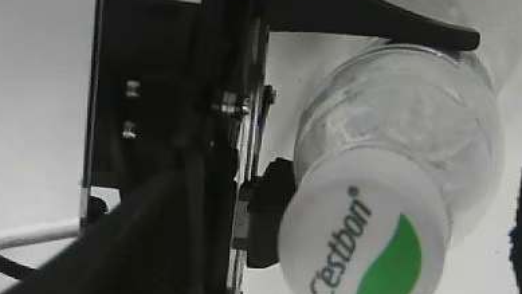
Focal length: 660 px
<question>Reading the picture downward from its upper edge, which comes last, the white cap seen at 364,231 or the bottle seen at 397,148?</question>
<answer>the white cap</answer>
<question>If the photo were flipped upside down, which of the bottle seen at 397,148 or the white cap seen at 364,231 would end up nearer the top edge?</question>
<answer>the white cap</answer>
